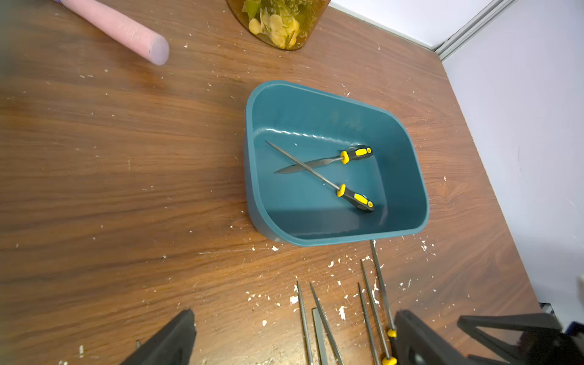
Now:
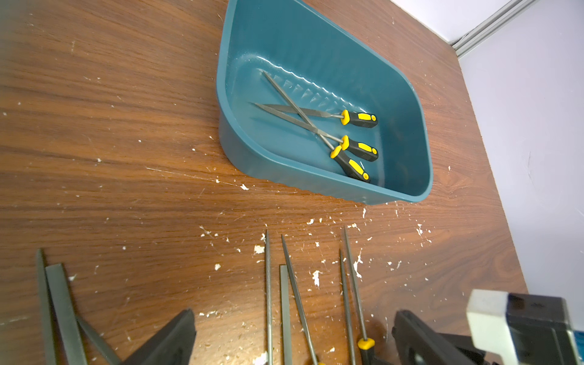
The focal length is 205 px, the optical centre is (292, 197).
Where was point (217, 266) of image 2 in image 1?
[264, 322]
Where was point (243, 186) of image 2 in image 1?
[273, 248]
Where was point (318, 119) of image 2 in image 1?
[322, 166]
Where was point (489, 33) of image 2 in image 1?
[469, 38]
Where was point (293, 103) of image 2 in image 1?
[299, 162]
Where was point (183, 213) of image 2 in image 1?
[232, 284]
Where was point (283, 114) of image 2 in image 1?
[297, 173]
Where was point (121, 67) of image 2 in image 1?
[167, 171]
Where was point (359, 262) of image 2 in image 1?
[375, 290]
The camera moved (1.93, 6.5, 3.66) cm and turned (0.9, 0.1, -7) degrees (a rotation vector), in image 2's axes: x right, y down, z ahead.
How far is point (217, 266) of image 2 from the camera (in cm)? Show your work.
Same point in image 1: (264, 322)
Lens distortion: small, but non-square pixels can throw off triangulation
Depth ≈ 17.3 cm
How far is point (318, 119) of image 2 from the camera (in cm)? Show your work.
Same point in image 1: (322, 166)
Lens distortion: small
With the camera's turn undone = (322, 166) rotated by (-0.9, -0.1, 7) degrees = (325, 173)
Shift in y = 173 − 119 = 54 px
Pixels from centre = 173 − 197 = -24 px
Depth = (focal length × move down − pixels from centre × move ahead) / shift = (205 × 6.5 − (-24) × 3.66) / 54 = (1332.5 − (-87.84)) / 54 = 1420.34 / 54 = 26.3 cm
